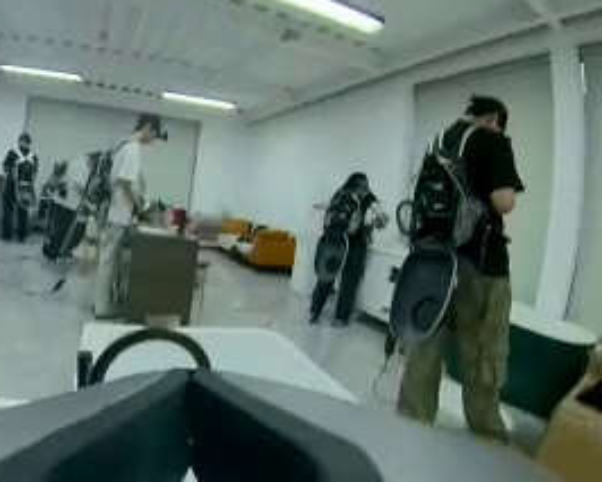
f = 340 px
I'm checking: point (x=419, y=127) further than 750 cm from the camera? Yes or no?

no

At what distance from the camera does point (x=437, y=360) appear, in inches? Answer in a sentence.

In this image, the depth of point (x=437, y=360) is roughly 68.2 in.

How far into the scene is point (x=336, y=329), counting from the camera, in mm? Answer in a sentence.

The depth of point (x=336, y=329) is 3365 mm.

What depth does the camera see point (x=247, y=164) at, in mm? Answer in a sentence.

The depth of point (x=247, y=164) is 5886 mm.

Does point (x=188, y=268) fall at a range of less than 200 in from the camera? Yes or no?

yes

